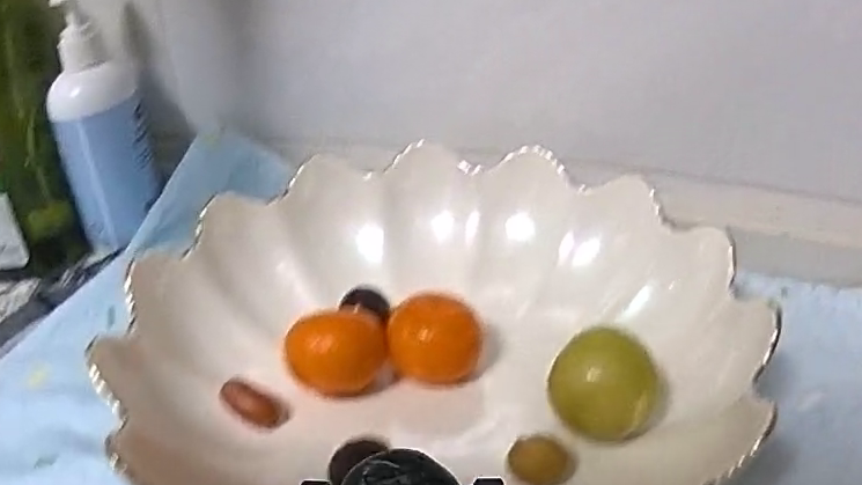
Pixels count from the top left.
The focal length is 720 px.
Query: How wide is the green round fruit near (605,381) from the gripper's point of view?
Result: Around 1.8 inches
